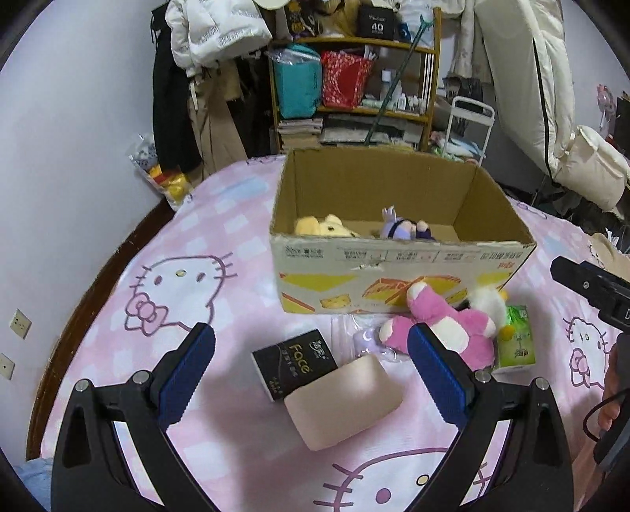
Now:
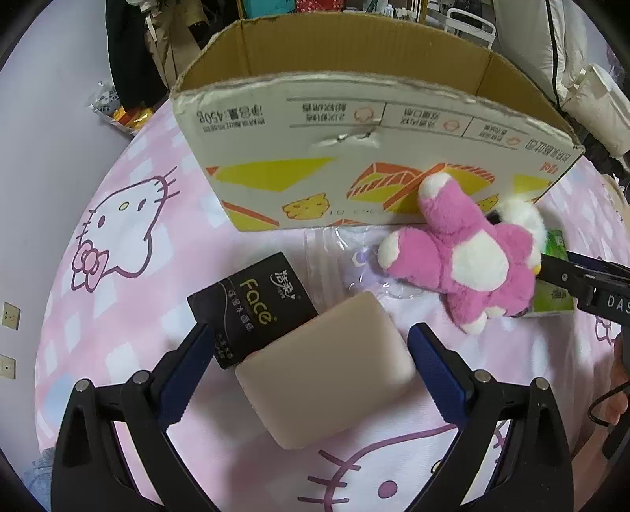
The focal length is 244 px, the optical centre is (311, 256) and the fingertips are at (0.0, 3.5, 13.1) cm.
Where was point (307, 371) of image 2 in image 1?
[334, 397]
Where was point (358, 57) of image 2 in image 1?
[376, 179]
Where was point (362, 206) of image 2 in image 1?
[371, 301]
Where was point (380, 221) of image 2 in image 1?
[383, 311]
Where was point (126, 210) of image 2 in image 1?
[184, 277]
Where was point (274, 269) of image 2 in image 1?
[312, 339]
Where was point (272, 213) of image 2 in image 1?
[312, 303]
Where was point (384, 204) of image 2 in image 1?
[386, 301]
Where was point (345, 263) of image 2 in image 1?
[357, 338]
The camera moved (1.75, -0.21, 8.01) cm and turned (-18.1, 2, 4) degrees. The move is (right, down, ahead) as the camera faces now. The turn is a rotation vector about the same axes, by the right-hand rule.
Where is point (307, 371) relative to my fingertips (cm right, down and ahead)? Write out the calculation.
Same point in image 1: (334, 397)
Lens distortion: too large to triangulate
Depth by eye ~ 9.5 cm
Right of the camera ~ -0.2 cm
Down from the camera ~ 4.8 cm
Offset = (right, down, depth) - fingertips = (-0.2, 4.8, 9.5) - (0.0, 3.5, 13.1) = (-0.2, 1.3, -3.6) cm
Between the fingers? maybe
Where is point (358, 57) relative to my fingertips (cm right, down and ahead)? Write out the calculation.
Same point in image 1: (376, 179)
Lens distortion: too large to triangulate
Depth by eye ~ 15.7 cm
Right of the camera ~ 4.1 cm
Down from the camera ~ -17.5 cm
Offset = (right, down, depth) - fingertips = (4.1, -17.5, 15.7) - (0.0, 3.5, 13.1) = (4.1, -21.0, 2.6) cm
Between the fingers? no
